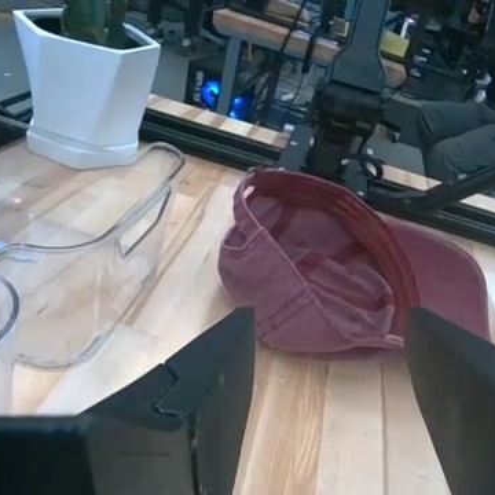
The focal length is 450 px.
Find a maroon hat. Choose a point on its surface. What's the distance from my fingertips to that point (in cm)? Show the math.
Where the fingertips would meet: pixel (334, 329), depth ~ 11.0 cm
Maroon hat: pixel (332, 267), depth ~ 45.8 cm
Forward = object depth - fingertip depth = 45.8 - 11.0 = 34.8 cm
Right of the fingertips ~ 3.0 cm
Down from the fingertips ~ -0.3 cm
Straight-line distance = sqrt(forward**2 + right**2 + down**2) = sqrt(34.8**2 + 3.0**2 + (-0.3)**2) = 34.9 cm
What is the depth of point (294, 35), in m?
1.712
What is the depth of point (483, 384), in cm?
7.1
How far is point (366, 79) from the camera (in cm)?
52.4
